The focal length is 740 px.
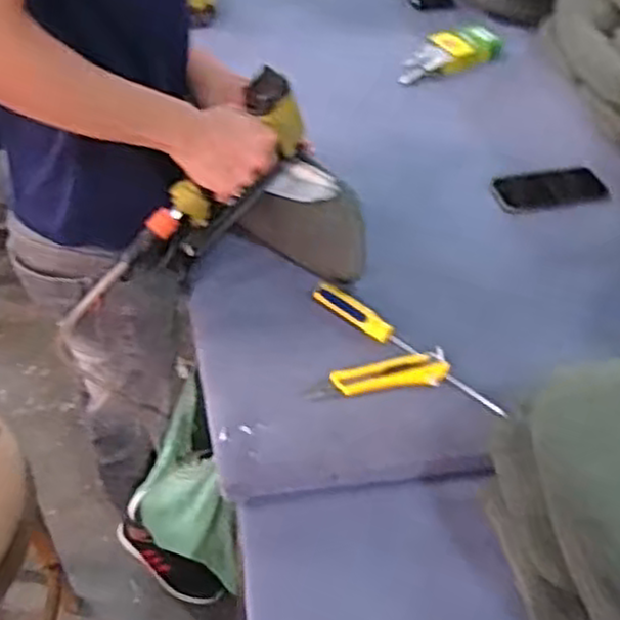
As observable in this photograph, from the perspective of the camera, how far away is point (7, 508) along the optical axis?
3.258 ft

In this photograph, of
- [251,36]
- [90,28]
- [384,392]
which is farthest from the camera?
[251,36]

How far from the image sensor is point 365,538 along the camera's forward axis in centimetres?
88.2

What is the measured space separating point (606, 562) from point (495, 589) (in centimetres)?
24.3

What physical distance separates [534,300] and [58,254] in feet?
2.015

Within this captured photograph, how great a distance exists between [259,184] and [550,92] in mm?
794

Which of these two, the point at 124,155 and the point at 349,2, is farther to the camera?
the point at 349,2

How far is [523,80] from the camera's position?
150.8 cm

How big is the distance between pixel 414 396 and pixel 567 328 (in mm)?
205

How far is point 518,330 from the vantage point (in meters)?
0.975

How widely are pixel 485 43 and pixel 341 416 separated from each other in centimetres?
91.5

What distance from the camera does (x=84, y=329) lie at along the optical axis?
38.75 inches

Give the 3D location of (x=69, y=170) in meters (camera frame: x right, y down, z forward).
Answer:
(-0.269, -0.155, 0.816)

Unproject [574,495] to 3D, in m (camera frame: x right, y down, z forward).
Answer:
(0.216, 0.156, 0.638)

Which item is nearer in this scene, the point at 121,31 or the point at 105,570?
the point at 121,31

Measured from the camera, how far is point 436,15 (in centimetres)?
166.4

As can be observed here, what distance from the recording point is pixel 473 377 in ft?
3.078

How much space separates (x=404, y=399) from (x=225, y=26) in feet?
3.159

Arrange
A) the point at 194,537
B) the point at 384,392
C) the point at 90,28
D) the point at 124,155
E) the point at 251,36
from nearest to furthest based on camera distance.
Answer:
the point at 90,28
the point at 124,155
the point at 384,392
the point at 194,537
the point at 251,36

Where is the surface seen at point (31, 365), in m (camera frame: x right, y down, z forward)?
(-0.762, 0.151, 1.938)

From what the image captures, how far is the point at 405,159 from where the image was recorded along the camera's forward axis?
1.226 m

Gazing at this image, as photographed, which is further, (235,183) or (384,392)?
(384,392)

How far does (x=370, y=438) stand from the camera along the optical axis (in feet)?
2.946
